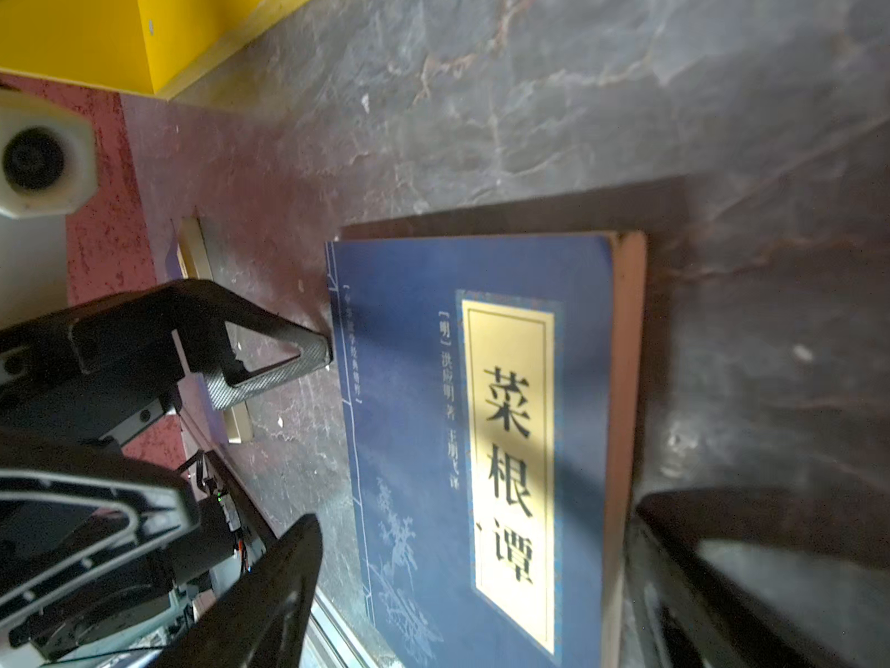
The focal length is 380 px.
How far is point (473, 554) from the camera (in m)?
0.120
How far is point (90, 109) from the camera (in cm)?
48.8
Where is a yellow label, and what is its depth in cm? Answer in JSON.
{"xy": [506, 332], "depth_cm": 9.3}
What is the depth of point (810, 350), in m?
0.066
